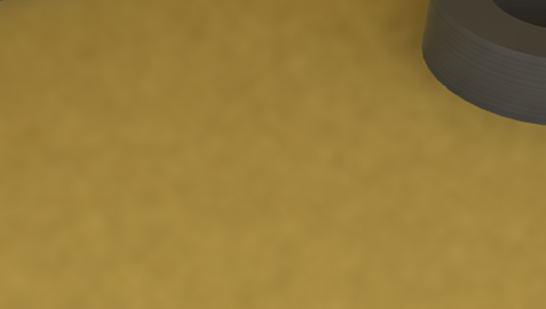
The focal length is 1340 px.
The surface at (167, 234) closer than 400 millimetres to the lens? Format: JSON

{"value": true}

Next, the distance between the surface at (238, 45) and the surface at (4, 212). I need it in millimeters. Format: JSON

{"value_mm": 88}

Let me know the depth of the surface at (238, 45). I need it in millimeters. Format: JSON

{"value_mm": 350}

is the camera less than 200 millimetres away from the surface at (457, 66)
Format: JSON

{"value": false}

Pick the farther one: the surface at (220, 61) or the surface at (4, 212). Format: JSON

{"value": "surface at (220, 61)"}

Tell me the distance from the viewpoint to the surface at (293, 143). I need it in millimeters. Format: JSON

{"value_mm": 317}

